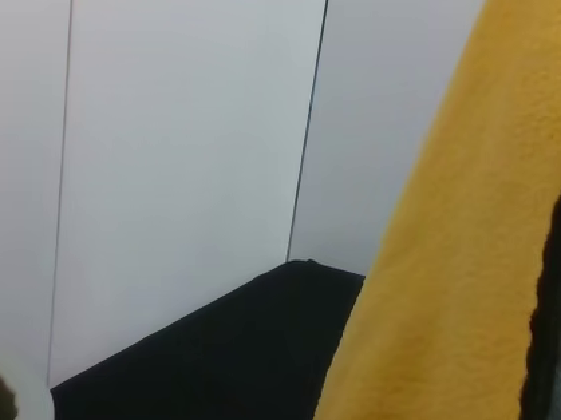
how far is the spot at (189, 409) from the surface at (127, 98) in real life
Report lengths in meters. 0.235 meters
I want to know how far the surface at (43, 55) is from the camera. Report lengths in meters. 0.524 meters
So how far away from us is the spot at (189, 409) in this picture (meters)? 0.575 meters
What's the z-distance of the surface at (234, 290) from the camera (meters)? 0.810 meters
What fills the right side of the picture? It is a yellow piece of fabric with a dark edge.
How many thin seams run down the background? There are two thin seams.
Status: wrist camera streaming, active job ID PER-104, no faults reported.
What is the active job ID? PER-104
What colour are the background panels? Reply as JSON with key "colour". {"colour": "white"}
